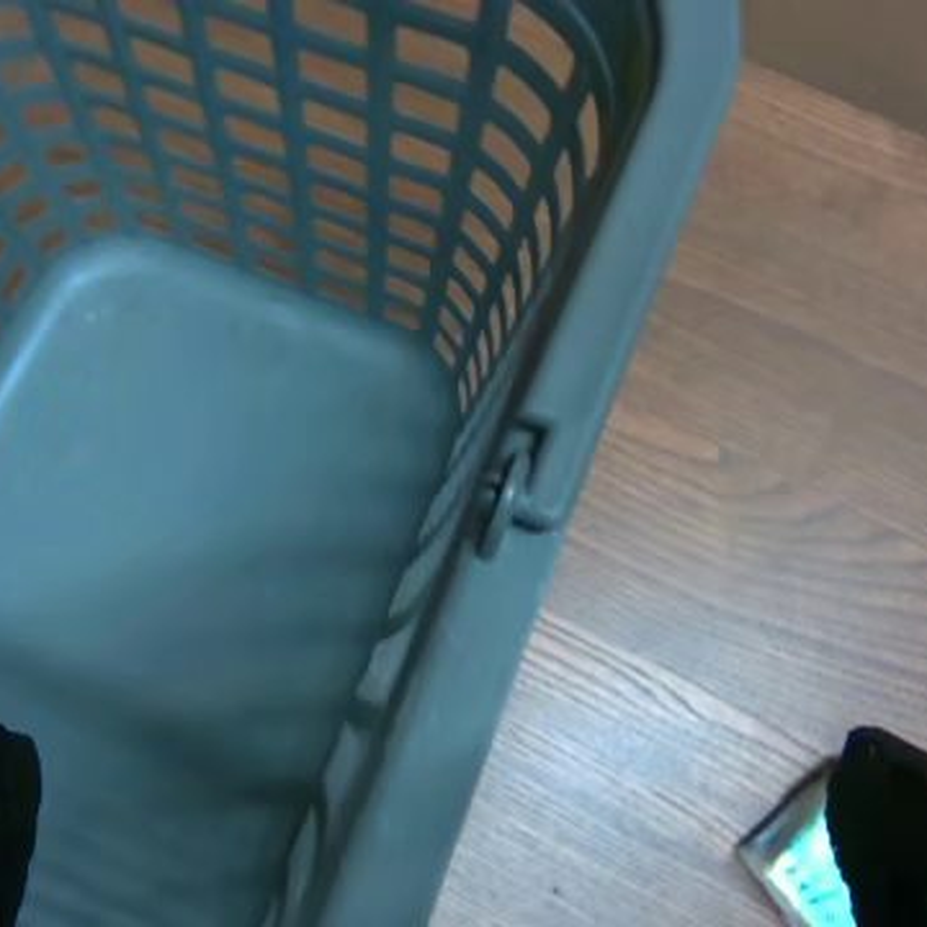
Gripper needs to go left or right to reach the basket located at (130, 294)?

Going by the photo, left.

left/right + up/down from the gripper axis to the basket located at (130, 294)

Go 16 centimetres left and 4 centimetres down.

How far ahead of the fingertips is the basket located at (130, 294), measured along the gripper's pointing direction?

About 36 centimetres.

